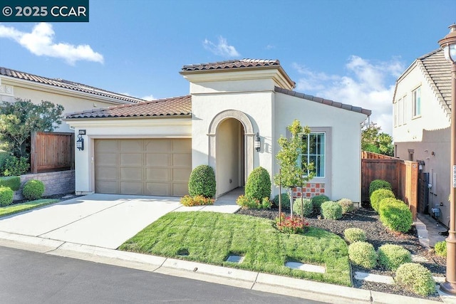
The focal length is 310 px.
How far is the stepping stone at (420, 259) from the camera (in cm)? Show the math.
Edge pixels: (411, 257), (428, 260)
Actual span ~ 38.6 cm
Span in pixels = sqrt((428 - 411)**2 + (260 - 257)**2) = 17 px
Depth = focal length * actual span / span in pixels = 310 * 38.6 / 17 = 703.9 cm
